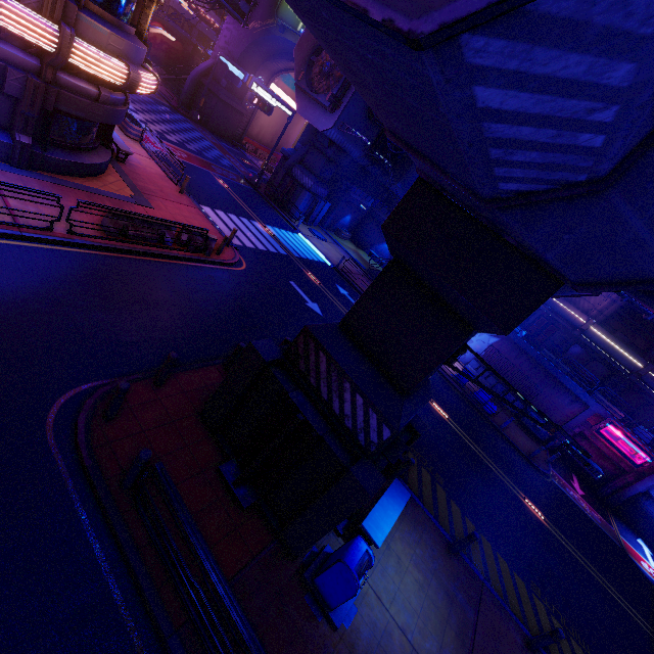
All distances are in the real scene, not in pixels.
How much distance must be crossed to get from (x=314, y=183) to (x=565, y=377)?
84.4 ft

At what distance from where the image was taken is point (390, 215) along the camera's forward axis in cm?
609

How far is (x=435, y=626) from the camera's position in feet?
25.9

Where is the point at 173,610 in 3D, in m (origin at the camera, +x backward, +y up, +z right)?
(-5.30, -4.59, -2.49)

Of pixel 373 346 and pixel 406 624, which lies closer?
pixel 373 346

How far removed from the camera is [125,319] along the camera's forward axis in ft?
31.2

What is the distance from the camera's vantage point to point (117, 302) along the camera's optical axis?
9781 millimetres

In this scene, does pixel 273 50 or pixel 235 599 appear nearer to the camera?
pixel 235 599

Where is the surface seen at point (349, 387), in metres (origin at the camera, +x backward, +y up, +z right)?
(-6.77, -1.26, 0.48)

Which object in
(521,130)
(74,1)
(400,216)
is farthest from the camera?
(74,1)

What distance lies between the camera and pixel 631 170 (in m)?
3.26

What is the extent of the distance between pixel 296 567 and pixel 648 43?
28.6 feet

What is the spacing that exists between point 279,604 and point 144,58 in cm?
1972

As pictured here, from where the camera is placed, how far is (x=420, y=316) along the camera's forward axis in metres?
6.41

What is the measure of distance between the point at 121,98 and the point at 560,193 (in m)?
16.5

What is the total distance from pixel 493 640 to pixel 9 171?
20.3 meters

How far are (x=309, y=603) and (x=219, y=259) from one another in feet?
43.7

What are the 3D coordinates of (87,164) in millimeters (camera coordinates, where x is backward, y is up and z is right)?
(-13312, 6635, -9756)

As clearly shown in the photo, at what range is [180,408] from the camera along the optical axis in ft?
26.8

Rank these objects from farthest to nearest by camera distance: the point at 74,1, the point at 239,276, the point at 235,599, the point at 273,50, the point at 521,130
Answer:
the point at 273,50 > the point at 239,276 > the point at 74,1 > the point at 235,599 > the point at 521,130

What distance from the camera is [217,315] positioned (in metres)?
12.3

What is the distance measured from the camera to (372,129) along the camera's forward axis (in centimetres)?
2825

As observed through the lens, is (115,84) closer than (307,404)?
No
